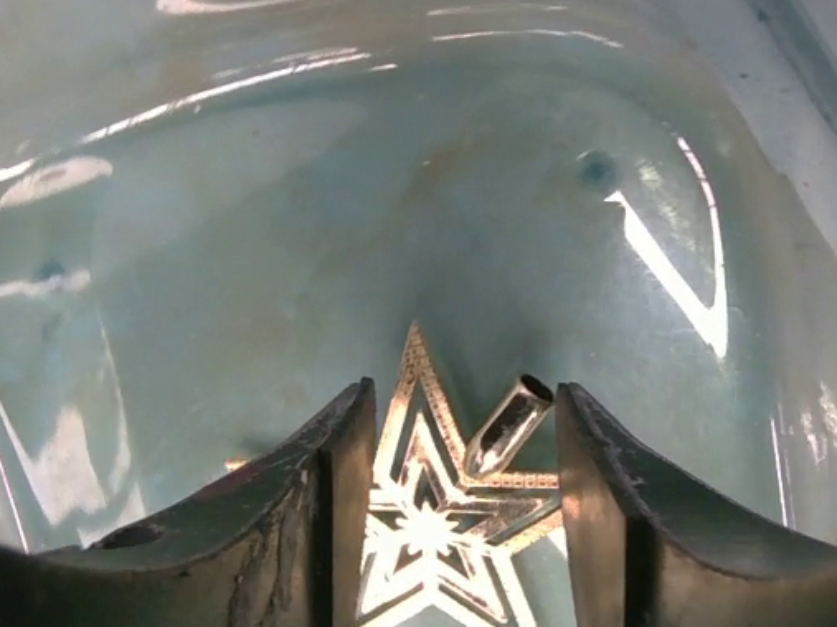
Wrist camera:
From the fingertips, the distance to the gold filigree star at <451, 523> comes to 4 cm.
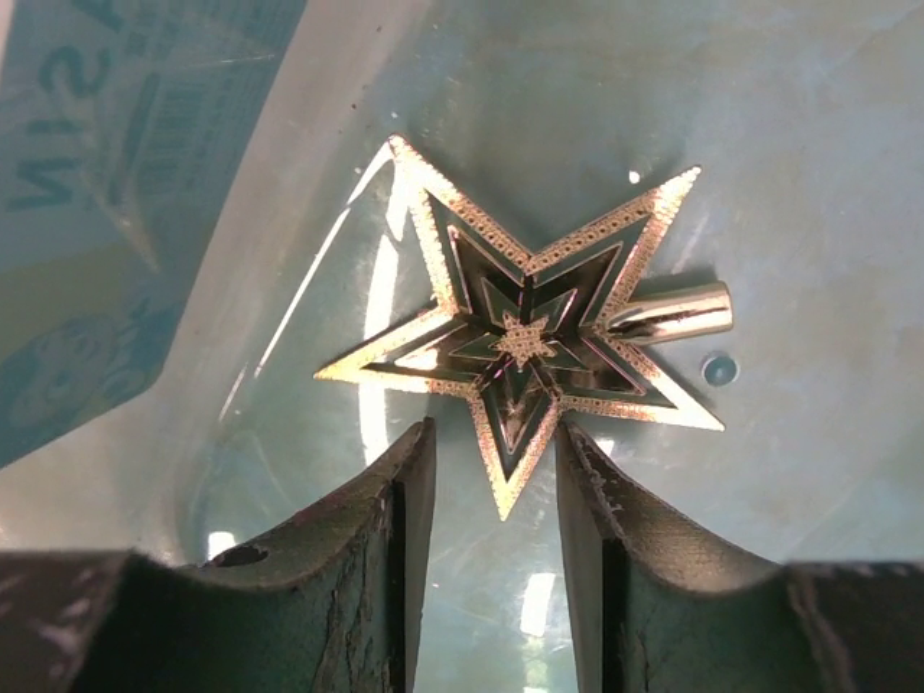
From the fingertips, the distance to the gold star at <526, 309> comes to 3 cm.
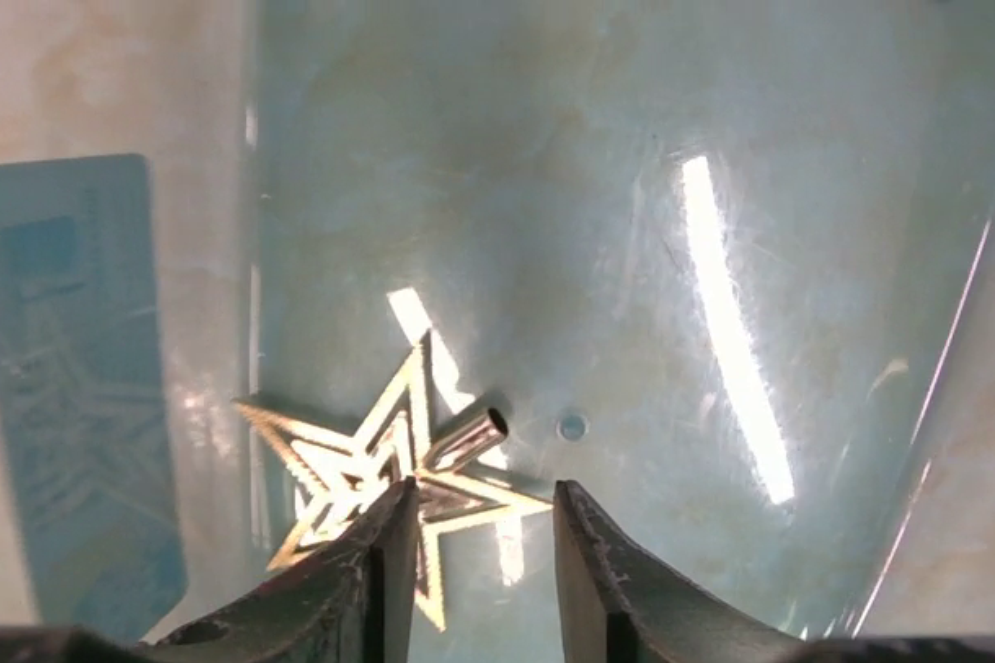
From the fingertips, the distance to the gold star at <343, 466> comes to 7 cm.
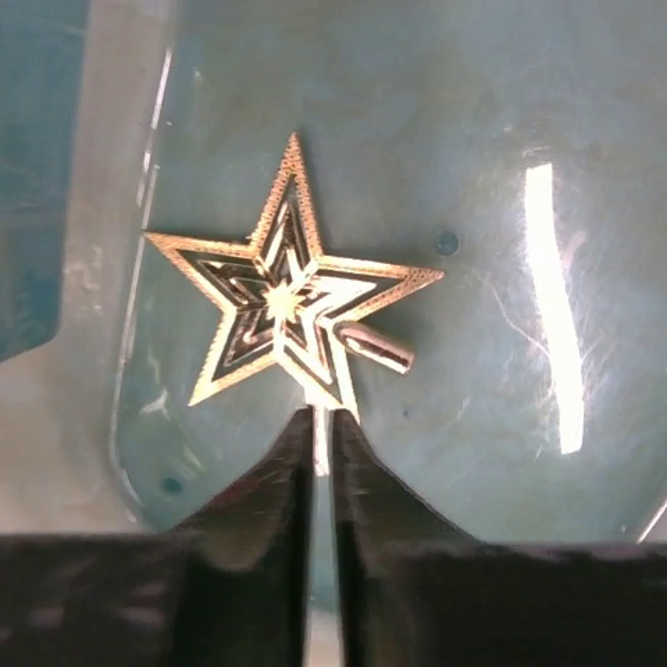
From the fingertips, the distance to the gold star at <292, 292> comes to 6 cm.
